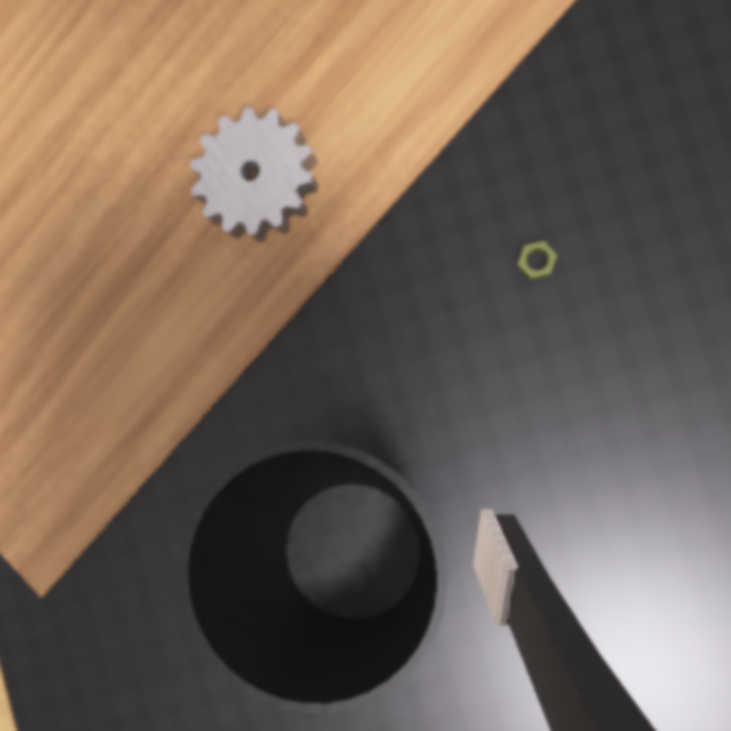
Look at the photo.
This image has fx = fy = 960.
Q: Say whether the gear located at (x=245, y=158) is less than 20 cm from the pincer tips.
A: No.
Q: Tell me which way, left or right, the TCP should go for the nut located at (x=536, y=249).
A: right
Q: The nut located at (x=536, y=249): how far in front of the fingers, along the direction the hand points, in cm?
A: Roughly 25.2 cm ahead of the tips.
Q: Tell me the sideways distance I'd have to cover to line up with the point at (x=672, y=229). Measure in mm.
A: 167 mm to the right or so.
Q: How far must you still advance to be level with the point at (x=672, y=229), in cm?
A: 24.7 cm along the approach axis.
